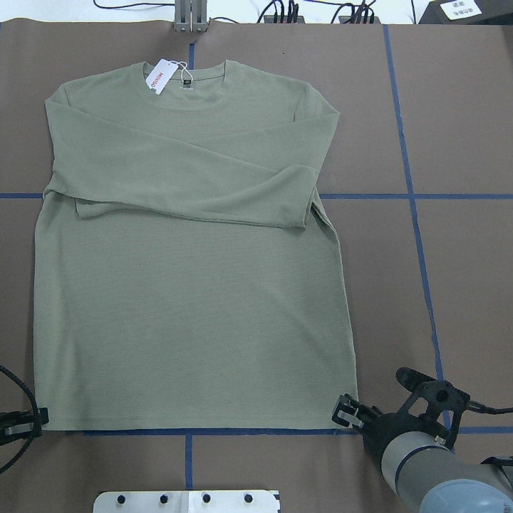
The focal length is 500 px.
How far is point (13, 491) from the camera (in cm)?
72.5
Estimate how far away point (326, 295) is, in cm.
83.1
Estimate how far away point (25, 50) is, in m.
1.003
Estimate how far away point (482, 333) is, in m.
0.819
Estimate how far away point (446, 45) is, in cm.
102.7
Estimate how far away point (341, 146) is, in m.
0.937
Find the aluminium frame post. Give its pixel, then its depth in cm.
(189, 15), 98.7 cm
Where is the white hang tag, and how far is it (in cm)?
(160, 75), 98.2 cm
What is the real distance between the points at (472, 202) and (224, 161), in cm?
45.2
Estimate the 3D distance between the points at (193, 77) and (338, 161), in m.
0.330
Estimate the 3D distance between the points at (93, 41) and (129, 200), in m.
0.386
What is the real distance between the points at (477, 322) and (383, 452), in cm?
37.4
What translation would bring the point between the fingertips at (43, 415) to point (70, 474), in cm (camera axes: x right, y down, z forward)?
2.6, 10.0, 4.0
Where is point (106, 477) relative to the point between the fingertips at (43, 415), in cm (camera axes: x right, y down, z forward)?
8.0, 10.4, 3.8
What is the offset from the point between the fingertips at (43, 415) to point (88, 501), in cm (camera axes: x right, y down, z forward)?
5.8, 13.2, 2.2
